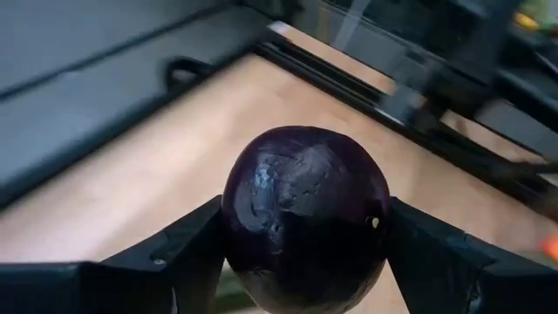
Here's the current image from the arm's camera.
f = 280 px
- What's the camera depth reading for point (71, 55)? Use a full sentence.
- The range from the camera to point (71, 55) is 1510 millimetres.
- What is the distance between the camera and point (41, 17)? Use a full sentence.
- Point (41, 17) has a depth from the camera of 1648 millimetres.
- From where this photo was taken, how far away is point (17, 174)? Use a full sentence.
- From the lens, point (17, 174) is about 309 millimetres away.
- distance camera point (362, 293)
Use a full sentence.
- The distance between the lens and point (362, 293) is 91 millimetres.
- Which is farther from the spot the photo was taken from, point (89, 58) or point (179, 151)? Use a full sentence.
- Seen from the camera, of point (89, 58) and point (179, 151) the further one is point (89, 58).
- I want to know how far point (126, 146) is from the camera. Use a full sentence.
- As far as I can tell, point (126, 146) is 378 millimetres from the camera.
